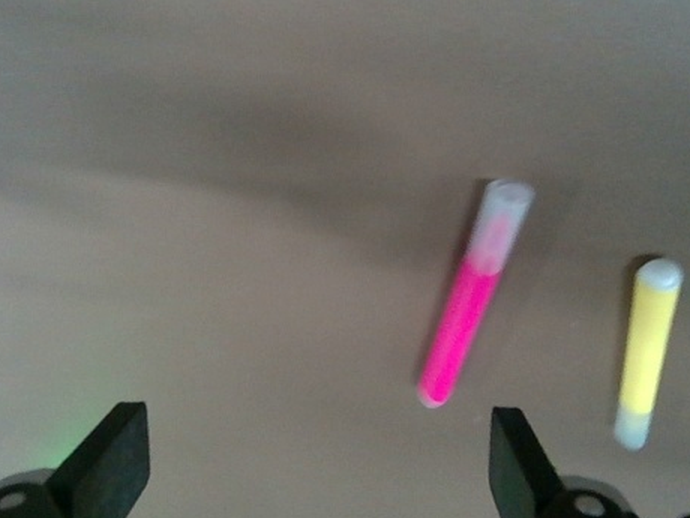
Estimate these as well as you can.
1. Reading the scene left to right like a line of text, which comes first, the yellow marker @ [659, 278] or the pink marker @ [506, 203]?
The pink marker
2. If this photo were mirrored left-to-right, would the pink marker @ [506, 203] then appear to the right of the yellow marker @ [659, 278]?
Yes
